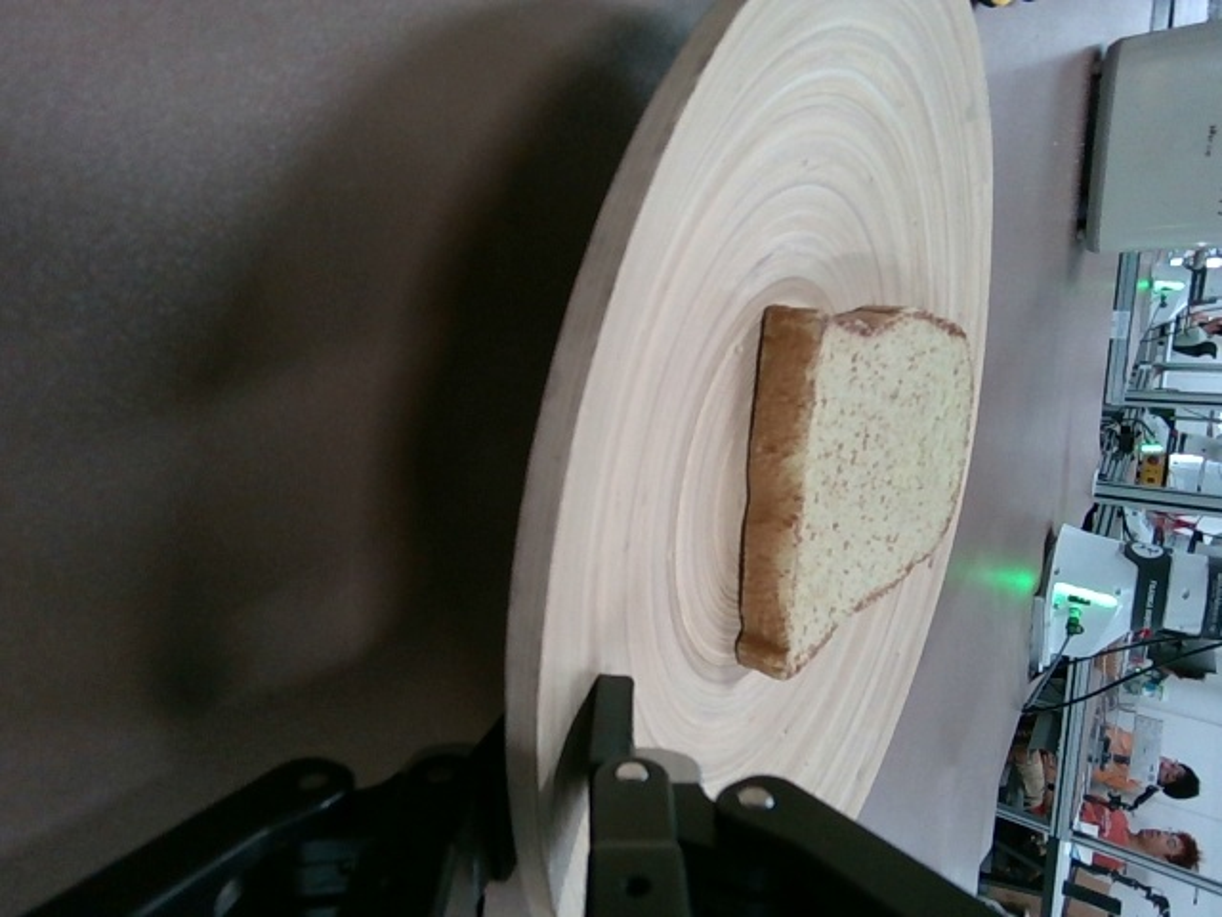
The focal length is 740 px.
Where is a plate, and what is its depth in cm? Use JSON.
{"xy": [839, 193], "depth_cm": 22.9}
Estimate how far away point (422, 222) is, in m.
0.15
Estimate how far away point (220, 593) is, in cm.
12.5
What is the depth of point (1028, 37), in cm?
57.1
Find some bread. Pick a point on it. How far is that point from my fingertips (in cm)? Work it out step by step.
Where the fingertips would meet: pixel (570, 746), depth ≈ 16.4 cm
Bread: pixel (860, 480), depth ≈ 25.0 cm
Ahead = object depth − fingertip depth = 25.0 − 16.4 = 8.6 cm
Right of the fingertips ≈ 9.3 cm
Down from the fingertips ≈ -5.8 cm
Distance = √(ahead² + right² + down²) = √(8.6² + 9.3² + (-5.8)²) = 13.9 cm
